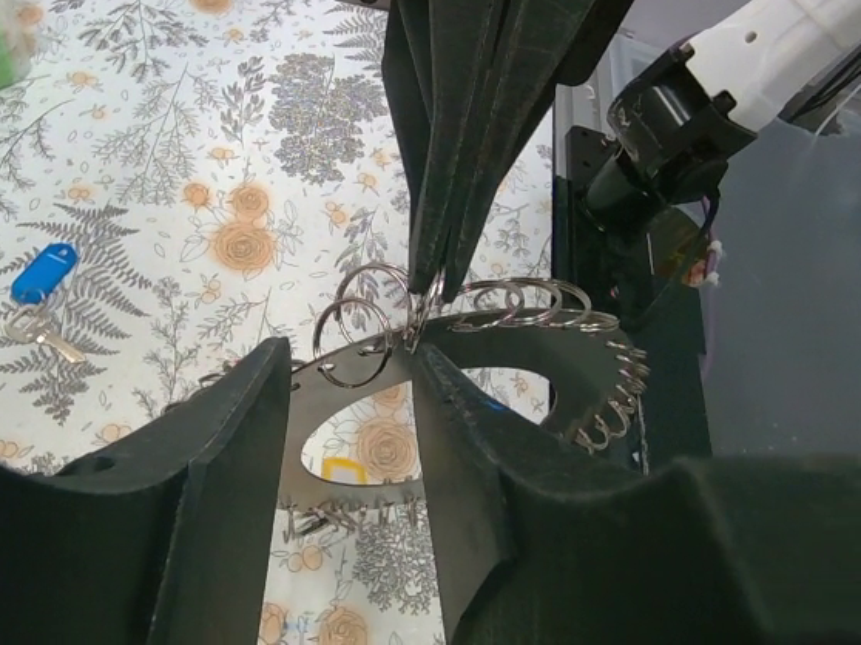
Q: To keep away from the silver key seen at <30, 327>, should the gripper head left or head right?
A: Right.
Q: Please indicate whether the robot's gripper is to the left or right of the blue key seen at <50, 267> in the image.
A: Right.
